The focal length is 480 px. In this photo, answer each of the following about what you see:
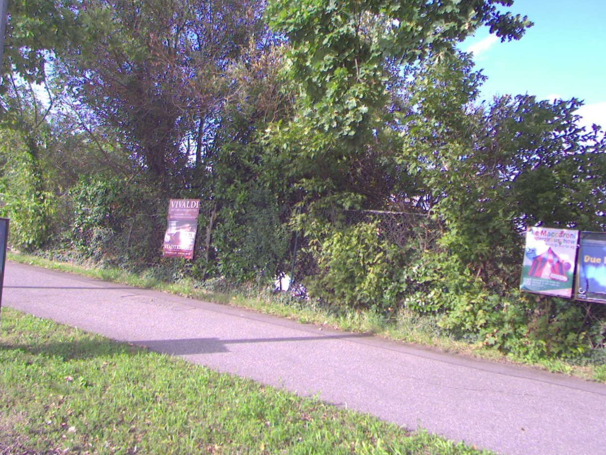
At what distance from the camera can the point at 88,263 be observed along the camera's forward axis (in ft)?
35.7

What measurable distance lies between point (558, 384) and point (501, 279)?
3012mm

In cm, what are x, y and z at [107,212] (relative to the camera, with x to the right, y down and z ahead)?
(-458, -33, 1094)

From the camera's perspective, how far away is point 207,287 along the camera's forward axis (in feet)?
30.3

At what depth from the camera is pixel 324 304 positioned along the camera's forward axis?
8.03m

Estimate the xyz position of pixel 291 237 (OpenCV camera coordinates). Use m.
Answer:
(-0.22, 0.17, 8.55)

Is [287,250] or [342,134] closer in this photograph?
[342,134]

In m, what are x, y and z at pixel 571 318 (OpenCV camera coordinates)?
(3.47, 1.14, 6.46)

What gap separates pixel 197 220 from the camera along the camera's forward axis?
958 centimetres

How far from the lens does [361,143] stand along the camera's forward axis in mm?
4277

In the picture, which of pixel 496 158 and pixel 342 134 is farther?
pixel 496 158

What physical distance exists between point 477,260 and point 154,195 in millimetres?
7198

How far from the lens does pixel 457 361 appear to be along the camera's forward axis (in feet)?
19.9

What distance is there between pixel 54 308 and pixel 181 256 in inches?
127

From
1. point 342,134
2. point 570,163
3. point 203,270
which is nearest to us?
point 342,134

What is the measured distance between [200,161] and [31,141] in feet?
16.4

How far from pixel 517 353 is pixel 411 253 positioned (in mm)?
2027

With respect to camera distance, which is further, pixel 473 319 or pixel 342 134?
pixel 473 319

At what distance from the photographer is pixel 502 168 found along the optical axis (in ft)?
26.1

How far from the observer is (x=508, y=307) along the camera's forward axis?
6841mm

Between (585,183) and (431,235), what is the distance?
7.92 ft

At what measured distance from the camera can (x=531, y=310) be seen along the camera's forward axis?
689cm

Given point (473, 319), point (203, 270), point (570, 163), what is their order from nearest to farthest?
1. point (473, 319)
2. point (570, 163)
3. point (203, 270)
